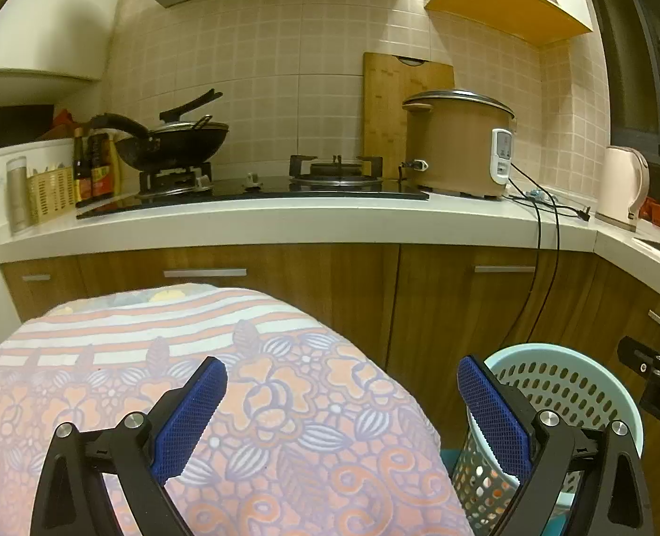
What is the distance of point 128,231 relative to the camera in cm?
37.7

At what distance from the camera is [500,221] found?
1.284 feet

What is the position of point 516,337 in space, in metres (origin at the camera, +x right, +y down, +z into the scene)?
(0.391, 0.143, 0.505)

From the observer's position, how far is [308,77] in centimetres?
79.8

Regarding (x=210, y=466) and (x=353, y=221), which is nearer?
(x=210, y=466)

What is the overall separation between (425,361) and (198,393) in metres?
0.503

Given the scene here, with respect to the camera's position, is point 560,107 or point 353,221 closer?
point 353,221

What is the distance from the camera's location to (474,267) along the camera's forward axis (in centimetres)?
43.1

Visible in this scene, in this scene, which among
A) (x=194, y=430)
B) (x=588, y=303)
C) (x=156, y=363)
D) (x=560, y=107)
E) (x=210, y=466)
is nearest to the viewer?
(x=194, y=430)

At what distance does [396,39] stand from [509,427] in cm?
109.0

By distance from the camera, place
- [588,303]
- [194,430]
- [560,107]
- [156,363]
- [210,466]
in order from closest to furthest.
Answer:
[194,430] < [210,466] < [156,363] < [588,303] < [560,107]

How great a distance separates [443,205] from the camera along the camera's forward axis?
1.448ft

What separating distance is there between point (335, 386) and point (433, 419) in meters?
0.489

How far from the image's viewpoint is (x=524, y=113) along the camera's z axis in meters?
0.829

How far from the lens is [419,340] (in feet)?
1.617

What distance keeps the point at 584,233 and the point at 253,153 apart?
3.119 feet

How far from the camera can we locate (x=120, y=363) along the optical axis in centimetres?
23.4

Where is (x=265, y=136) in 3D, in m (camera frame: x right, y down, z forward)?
(-0.214, -0.436, 0.871)

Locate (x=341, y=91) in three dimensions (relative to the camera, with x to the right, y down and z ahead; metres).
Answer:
(0.032, -0.579, 0.821)

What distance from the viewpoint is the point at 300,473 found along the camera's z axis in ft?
0.516

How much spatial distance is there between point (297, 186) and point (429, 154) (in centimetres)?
29.0

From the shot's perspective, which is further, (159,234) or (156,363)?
(159,234)

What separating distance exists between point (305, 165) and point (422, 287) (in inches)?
16.32
